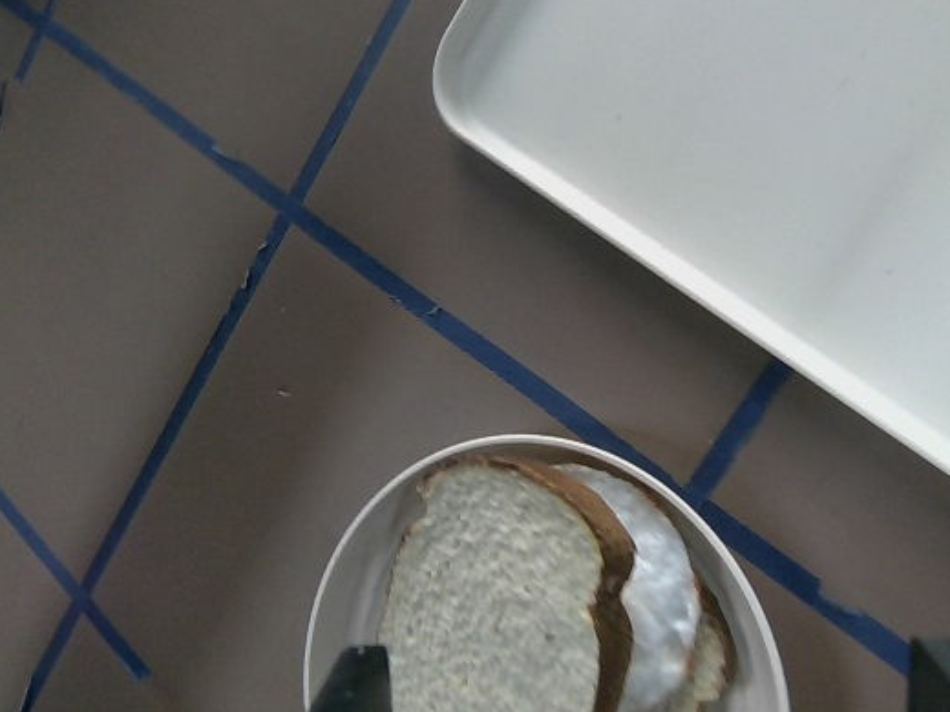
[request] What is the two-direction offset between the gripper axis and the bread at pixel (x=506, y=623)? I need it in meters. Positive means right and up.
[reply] -0.038, -0.051
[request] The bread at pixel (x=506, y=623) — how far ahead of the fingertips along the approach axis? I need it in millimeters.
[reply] 131
